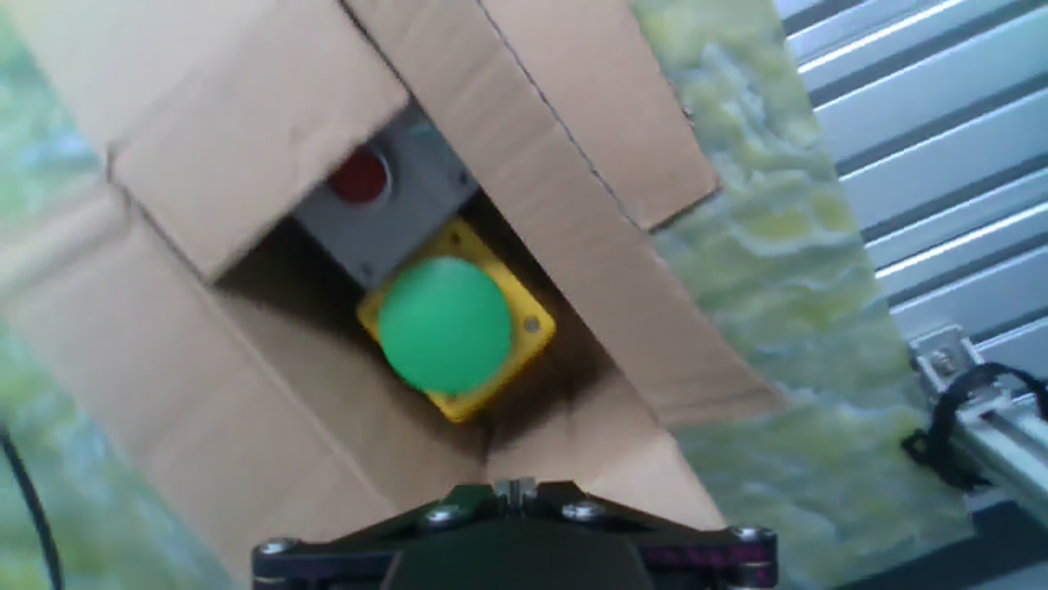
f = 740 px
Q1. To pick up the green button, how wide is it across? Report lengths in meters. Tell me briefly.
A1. Best guess: 0.057 m.

